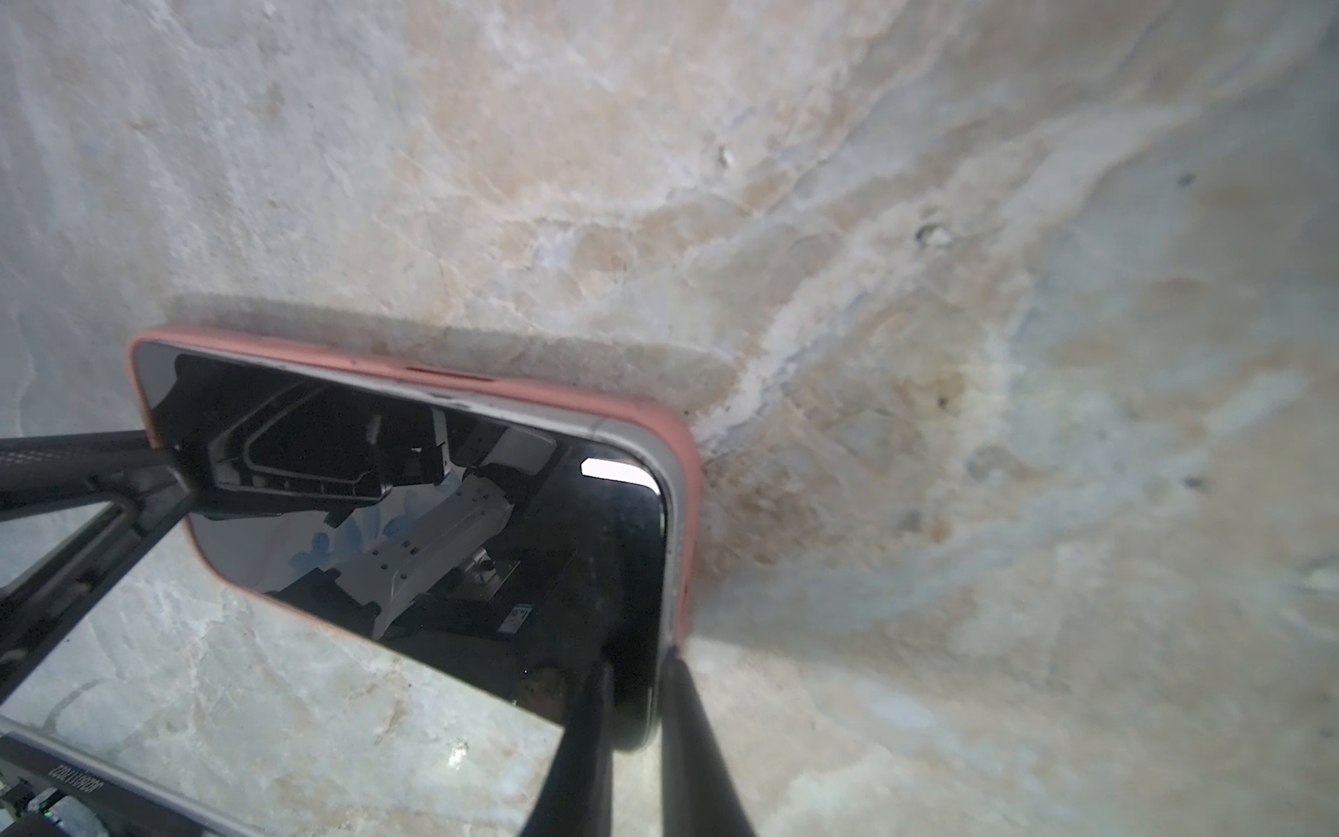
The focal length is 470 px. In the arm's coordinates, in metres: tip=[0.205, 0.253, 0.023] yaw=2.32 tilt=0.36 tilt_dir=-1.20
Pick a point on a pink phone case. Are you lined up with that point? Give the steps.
Pink phone case: at (639, 411)
Where the gripper would land: (631, 682)
Offset right in the picture: about -0.002 m
Offset up in the picture: about 0.051 m
Picture right, in the arm's axes = (cos(yaw), sin(yaw)) = (cos(2.32), sin(2.32)) = (-0.681, 0.732)
Picture up, in the arm's axes = (-sin(yaw), cos(yaw)) = (-0.732, -0.681)
Move = offset right * picture right + offset up * picture up = -0.002 * (-0.681, 0.732) + 0.051 * (-0.732, -0.681) = (-0.036, -0.036) m
Target = tip + move = (0.205, 0.253) + (-0.036, -0.036) = (0.169, 0.217) m
Distance to move = sqrt((-0.036)^2 + (-0.036)^2) = 0.051 m
Lined up (within 0.02 m)? 0.051 >= 0.02, so no
